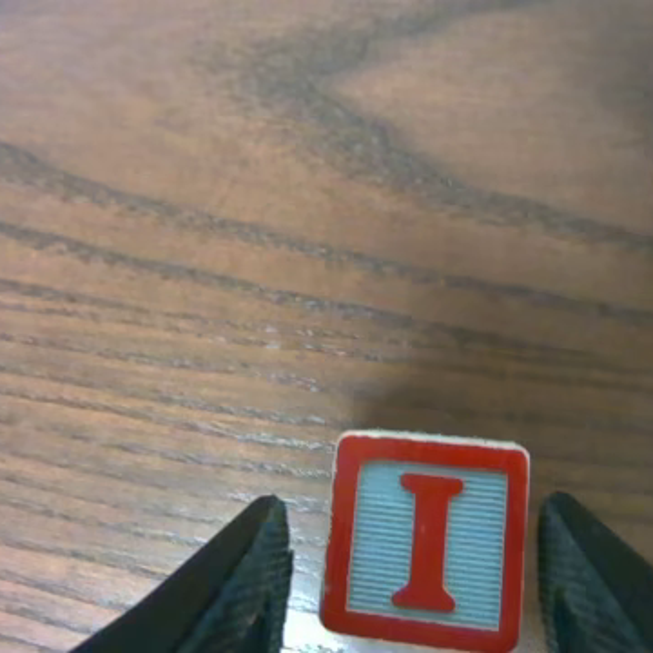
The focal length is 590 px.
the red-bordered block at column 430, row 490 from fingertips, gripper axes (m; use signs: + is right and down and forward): [0.004, -0.013, -0.004]
